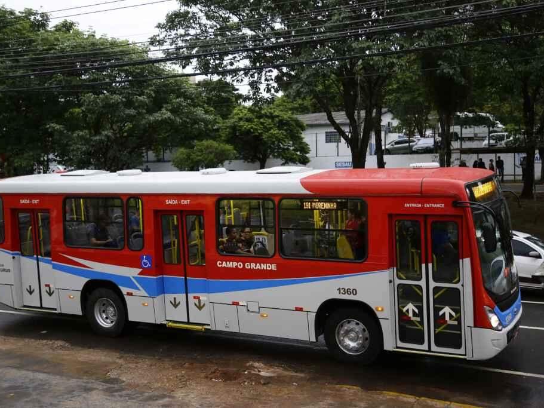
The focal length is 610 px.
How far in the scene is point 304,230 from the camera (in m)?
9.22

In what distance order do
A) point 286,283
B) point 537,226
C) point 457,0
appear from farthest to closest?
point 537,226
point 457,0
point 286,283

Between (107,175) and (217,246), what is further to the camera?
(107,175)

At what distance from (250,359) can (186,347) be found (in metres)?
1.42

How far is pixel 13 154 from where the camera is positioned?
83.4ft

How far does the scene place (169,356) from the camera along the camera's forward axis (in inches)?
397

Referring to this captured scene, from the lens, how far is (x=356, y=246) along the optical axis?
8.84 m

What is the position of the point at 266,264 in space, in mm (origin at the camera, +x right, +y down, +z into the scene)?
(-94, 955, 9523)

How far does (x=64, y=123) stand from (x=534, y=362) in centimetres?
2145

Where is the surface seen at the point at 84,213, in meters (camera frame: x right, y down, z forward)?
(-3.45, 0.18, 11.13)

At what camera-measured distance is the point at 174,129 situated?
2552 cm

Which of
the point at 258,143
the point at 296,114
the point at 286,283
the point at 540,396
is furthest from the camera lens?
the point at 296,114

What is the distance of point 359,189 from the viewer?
879 centimetres

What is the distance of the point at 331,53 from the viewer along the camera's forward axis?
17.7m

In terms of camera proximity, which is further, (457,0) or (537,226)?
(537,226)

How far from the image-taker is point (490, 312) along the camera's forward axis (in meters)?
8.05

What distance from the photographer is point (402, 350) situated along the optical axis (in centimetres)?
865

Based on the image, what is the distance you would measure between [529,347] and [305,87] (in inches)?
420

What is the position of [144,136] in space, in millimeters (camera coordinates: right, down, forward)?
(-5376, -2852, 25577)

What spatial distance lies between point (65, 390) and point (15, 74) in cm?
1712

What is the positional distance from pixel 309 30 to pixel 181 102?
26.4 ft

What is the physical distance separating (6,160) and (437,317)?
2283cm
